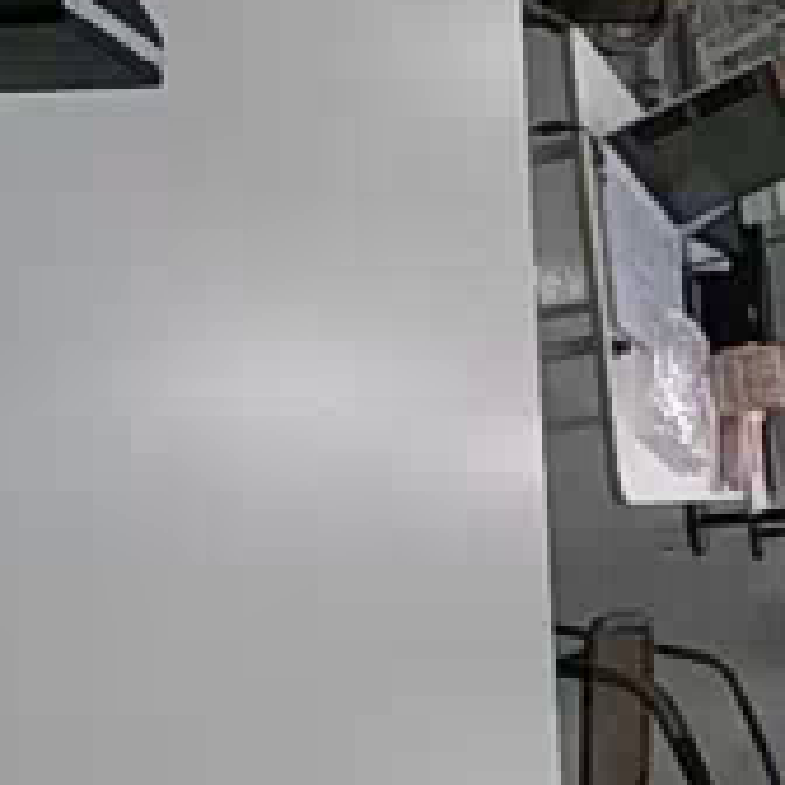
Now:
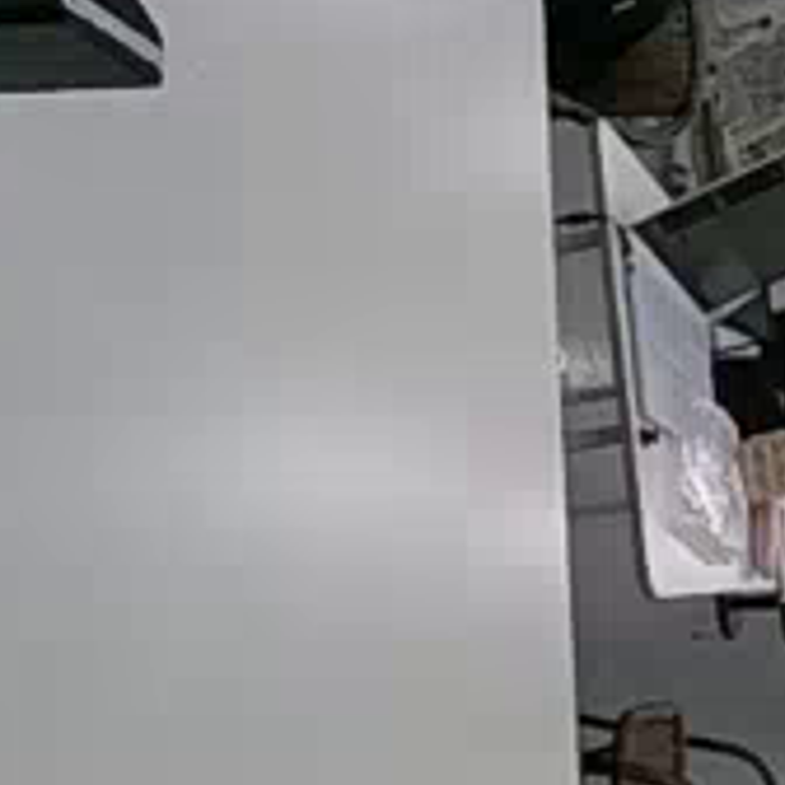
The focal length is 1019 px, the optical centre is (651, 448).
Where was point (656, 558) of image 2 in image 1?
[627, 465]
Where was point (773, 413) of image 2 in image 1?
[744, 331]
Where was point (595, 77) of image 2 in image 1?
out of view
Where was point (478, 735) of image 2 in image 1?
[461, 613]
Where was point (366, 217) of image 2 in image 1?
[349, 114]
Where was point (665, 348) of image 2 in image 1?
[637, 258]
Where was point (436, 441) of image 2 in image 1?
[418, 335]
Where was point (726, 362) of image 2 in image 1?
[697, 275]
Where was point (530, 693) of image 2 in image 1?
[508, 578]
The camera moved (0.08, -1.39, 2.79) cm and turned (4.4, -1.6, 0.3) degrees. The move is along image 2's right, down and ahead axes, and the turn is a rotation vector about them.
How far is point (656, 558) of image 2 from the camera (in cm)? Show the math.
Match in image 1: (627, 465)
Lens distortion: small
Corrected for the turn = (627, 465) rotated by (-4.4, 1.6, -0.3) degrees = (656, 544)
Parallax in y = 544 - 558 = -14 px
Pixels from centre = 544 - 448 = 96 px
Depth = (focal length · move down - pixels from centre · move ahead) / parallax = (1019 · (-1.39) - 96 · 2.79) / (-14) = (-1416.41 - 267.84) / (-14) = -1684.25 / (-14) = 120.3 cm
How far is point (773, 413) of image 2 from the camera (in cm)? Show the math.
Match in image 1: (744, 331)
Lens distortion: small
Corrected for the turn = (744, 331) rotated by (-4.4, 1.6, -0.3) degrees = (772, 409)
Parallax in y = 409 - 413 = -4 px, too small to triangulate
Depth by eye ≈ 171.7 cm
